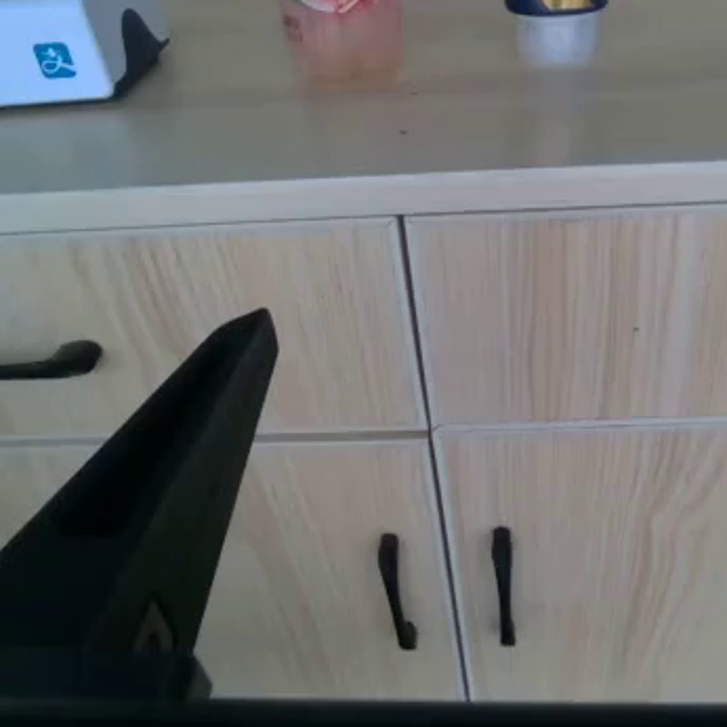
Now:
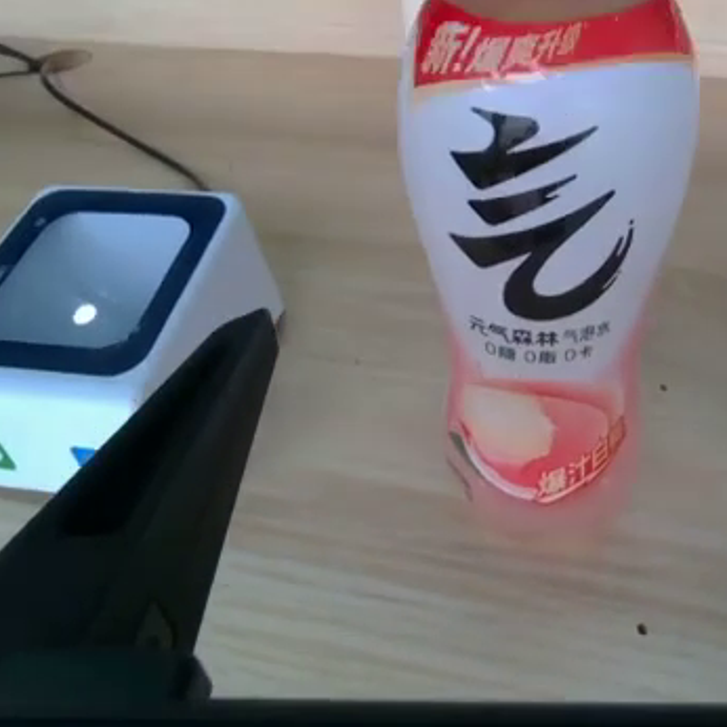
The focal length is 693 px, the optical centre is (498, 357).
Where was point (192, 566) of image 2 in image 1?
on the gripper
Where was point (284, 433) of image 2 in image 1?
[172, 85]
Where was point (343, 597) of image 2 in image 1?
[223, 118]
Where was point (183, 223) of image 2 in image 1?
out of view
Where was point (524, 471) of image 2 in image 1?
out of view
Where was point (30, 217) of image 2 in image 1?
out of view
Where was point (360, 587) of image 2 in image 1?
[234, 114]
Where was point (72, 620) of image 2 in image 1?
on the gripper
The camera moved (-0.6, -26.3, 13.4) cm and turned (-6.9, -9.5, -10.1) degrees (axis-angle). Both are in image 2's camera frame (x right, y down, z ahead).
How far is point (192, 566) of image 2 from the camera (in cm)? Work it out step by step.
In image 1: it moves with the camera, so can't triangulate
Depth by eye ≈ 8.3 cm
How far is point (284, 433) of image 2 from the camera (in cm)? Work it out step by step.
In image 1: (172, 85)
Lens distortion: small
Corrected for the turn = (172, 85) rotated by (6.9, 9.5, 10.1) degrees = (347, -42)
Disparity in y = -42 − 433 = -475 px
Pixels from centre = -42 − 357 = -399 px
Depth = (focal length × move down − pixels from centre × move ahead) ÷ disparity = (693 × (-26.3) − (-399) × 13.4) ÷ (-475) = (-18225.9 − (-5346.6)) ÷ (-475) = -12879.3 ÷ (-475) = 27.1 cm
